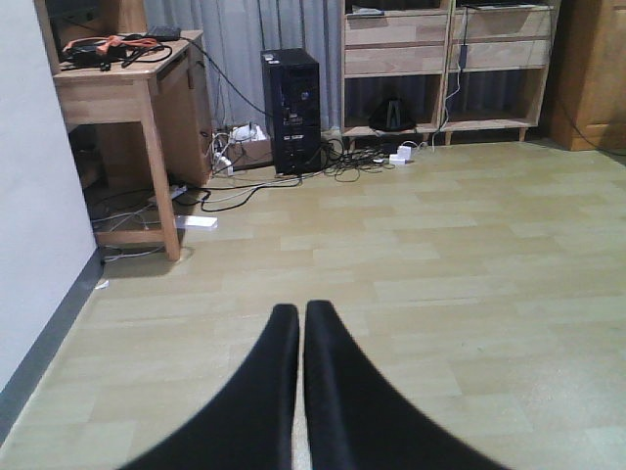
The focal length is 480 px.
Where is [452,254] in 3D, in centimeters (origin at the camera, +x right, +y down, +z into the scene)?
(58.0, 15.3, 187.0)

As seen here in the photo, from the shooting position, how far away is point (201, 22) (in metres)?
2.959

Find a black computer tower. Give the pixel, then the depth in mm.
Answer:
(290, 109), 2496 mm

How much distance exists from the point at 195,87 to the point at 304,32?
0.965m

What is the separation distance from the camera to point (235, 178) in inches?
104.30

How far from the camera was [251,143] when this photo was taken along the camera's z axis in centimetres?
270.4

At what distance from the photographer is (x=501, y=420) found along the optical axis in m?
1.184

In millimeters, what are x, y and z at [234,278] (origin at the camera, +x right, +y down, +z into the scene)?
(-248, 236, 1778)

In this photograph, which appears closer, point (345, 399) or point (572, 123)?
point (345, 399)

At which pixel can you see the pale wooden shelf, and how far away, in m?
[401,59], 2.700 m

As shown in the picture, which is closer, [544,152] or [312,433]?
[312,433]

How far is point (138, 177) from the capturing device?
254.7cm

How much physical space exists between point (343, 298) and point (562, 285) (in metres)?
0.747

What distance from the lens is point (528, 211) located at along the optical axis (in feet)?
7.103

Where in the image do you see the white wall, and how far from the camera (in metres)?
(34, 196), 1.374 metres

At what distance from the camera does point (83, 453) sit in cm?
114.5

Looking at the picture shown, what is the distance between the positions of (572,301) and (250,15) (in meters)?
2.357

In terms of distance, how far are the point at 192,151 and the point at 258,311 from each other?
3.916 feet

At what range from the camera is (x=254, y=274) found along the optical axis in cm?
179.3

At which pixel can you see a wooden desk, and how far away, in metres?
(122, 82), 1.610 metres

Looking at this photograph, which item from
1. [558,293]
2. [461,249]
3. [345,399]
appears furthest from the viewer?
[461,249]
